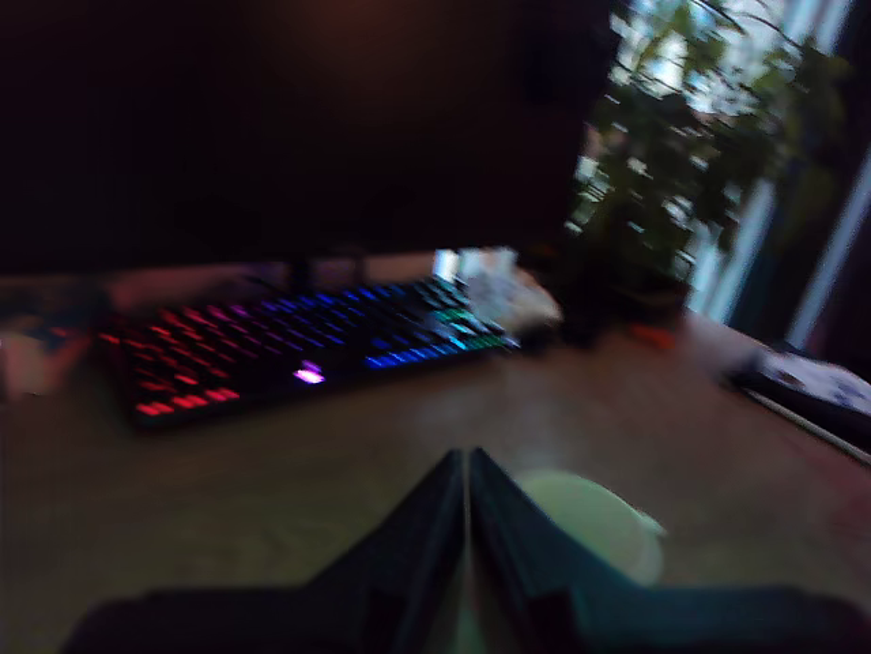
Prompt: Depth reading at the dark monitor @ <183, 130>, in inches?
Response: 16.9 in.

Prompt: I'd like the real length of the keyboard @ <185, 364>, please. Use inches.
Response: 13.5 in.

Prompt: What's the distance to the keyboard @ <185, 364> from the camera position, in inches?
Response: 18.9 in.

